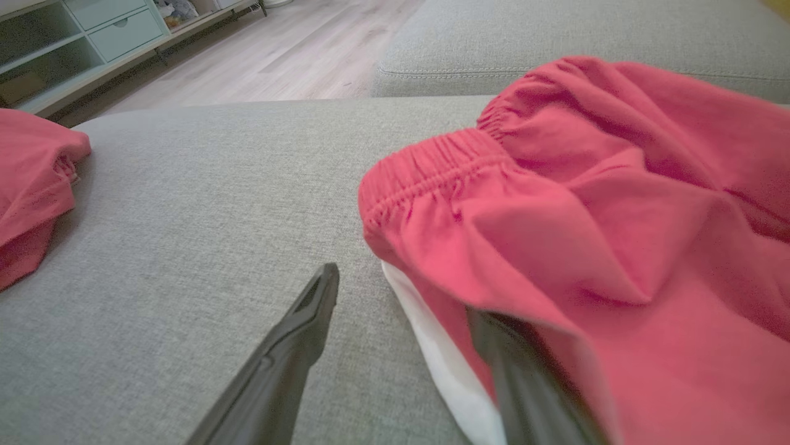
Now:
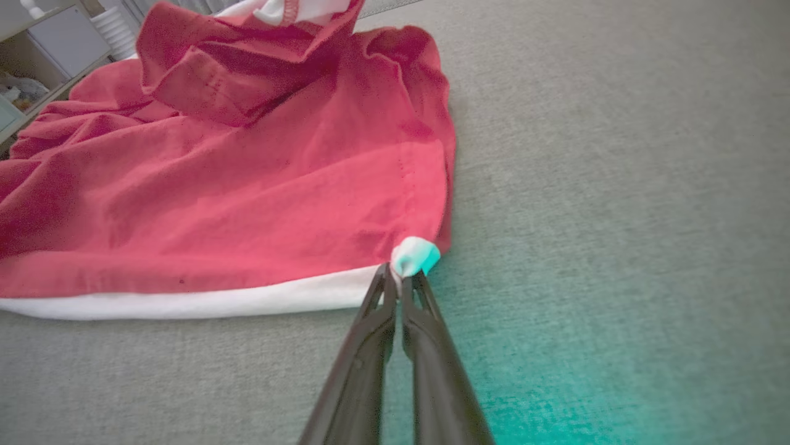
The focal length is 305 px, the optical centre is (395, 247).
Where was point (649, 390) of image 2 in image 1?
out of view
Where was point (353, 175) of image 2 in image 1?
out of view
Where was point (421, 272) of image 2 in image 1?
out of view
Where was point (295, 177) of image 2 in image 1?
out of view
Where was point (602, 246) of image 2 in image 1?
out of view
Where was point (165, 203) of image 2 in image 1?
out of view
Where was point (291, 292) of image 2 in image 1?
out of view
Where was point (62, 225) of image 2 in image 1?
out of view
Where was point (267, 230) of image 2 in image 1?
out of view
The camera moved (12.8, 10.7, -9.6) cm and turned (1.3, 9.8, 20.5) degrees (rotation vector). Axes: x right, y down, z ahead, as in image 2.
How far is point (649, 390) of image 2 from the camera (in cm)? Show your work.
In image 1: out of view, so can't triangulate
Depth ≈ 8.4 cm
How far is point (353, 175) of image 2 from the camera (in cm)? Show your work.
In image 1: out of view, so can't triangulate
Depth ≈ 13.9 cm
